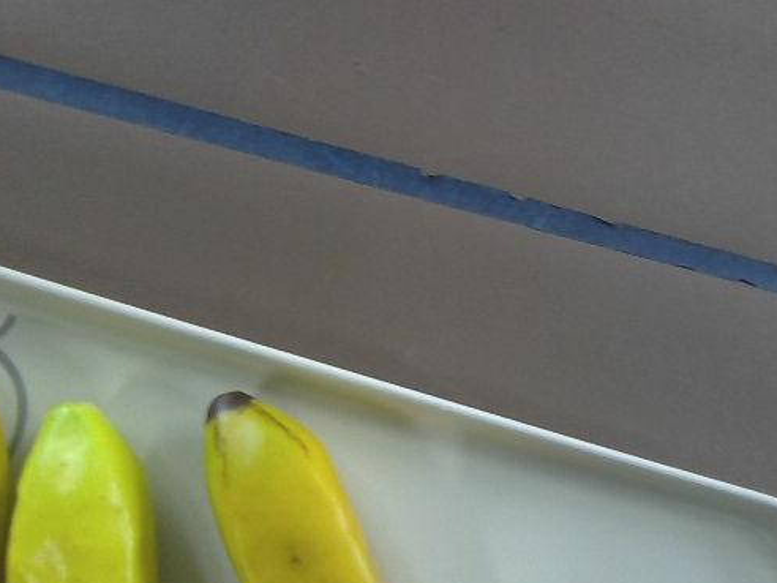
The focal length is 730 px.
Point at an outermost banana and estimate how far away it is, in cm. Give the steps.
Position in the image: (297, 549)
Edge pixels: (226, 545), (347, 497)
Apparent size = sqrt((347 - 226)^2 + (545 - 497)^2) = 130 px
Actual size: about 3.1 cm
Distance from the camera = focal length * actual size / apparent size = 730 * 3.1 / 130 = 17.4 cm
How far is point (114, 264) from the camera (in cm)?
21.4
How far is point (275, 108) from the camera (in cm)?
23.3
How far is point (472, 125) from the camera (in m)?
0.245
